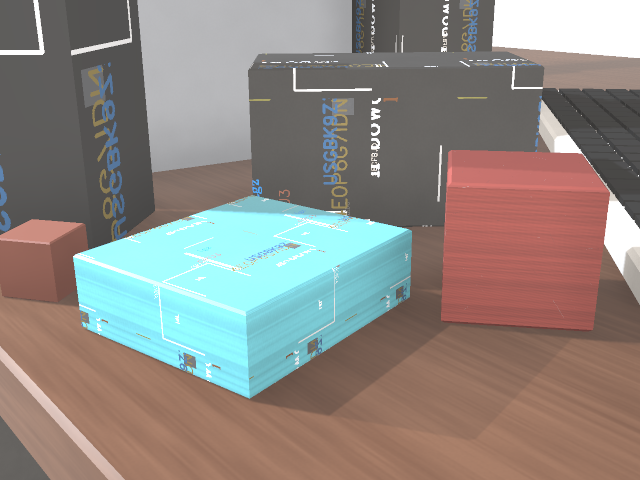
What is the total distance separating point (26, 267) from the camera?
0.883 ft

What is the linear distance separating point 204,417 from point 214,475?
25 millimetres

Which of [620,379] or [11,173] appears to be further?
[11,173]

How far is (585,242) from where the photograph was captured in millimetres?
235

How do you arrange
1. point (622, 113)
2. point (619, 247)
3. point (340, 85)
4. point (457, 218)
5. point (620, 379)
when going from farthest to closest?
point (622, 113)
point (340, 85)
point (619, 247)
point (457, 218)
point (620, 379)

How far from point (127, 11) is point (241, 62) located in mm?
132

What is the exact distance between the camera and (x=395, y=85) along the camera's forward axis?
0.327 metres

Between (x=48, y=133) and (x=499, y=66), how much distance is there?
18.9 centimetres

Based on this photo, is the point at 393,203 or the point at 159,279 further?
the point at 393,203

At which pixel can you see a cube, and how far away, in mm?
(41, 259), 266 mm

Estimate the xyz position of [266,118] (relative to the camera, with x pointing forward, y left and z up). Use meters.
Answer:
(0.331, 0.023, 0.053)

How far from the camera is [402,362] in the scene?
0.748 ft

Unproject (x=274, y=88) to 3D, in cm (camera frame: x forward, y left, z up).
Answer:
(32.6, 2.0, 6.6)

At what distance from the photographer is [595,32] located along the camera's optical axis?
2874 millimetres

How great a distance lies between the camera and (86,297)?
244 millimetres

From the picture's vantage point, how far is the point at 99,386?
21.6 cm

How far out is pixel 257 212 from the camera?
283 mm

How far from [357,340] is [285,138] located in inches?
4.85
